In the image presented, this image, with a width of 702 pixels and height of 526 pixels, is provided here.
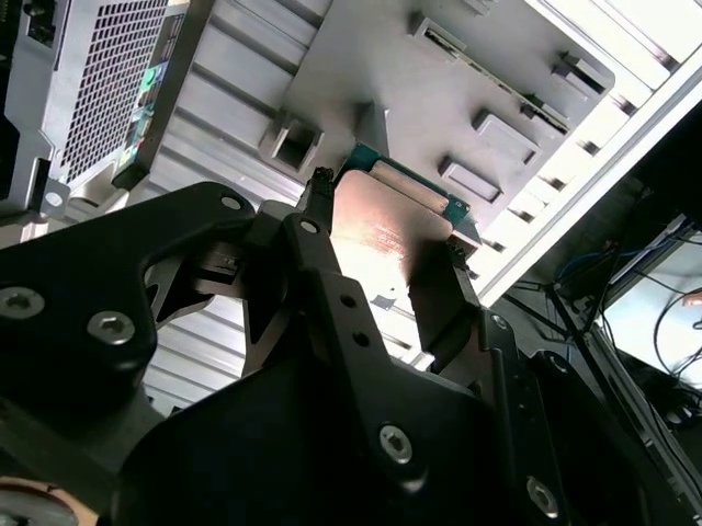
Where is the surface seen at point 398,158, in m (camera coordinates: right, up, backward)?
(0.043, 0.089, -0.376)

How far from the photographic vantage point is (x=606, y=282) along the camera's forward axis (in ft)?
3.933

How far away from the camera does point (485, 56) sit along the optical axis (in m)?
0.329

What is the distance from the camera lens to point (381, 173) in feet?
0.449

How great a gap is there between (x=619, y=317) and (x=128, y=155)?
1.488 metres

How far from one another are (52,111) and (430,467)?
227 mm

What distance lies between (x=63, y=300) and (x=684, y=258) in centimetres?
155.1

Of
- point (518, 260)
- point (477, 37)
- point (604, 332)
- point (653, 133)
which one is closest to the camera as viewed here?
point (477, 37)

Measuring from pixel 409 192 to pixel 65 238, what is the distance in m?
0.097

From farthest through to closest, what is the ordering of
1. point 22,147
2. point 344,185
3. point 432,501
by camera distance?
point 22,147 → point 344,185 → point 432,501

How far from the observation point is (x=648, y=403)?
111.0 centimetres

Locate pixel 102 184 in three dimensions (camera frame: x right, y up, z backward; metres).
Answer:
(-0.187, 0.058, -0.328)

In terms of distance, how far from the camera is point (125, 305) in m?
0.068

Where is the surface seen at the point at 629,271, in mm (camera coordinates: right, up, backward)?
(832, -31, -1282)

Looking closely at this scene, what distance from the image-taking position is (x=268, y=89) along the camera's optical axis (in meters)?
0.353

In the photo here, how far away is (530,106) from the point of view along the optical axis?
33.8 cm

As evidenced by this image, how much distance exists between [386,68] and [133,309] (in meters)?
0.317

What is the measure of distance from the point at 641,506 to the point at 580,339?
1.199 meters

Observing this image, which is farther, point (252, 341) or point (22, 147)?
point (22, 147)

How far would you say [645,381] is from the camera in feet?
5.467

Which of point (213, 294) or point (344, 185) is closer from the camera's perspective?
point (213, 294)

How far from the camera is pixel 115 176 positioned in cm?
34.5

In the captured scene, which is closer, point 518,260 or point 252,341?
point 252,341
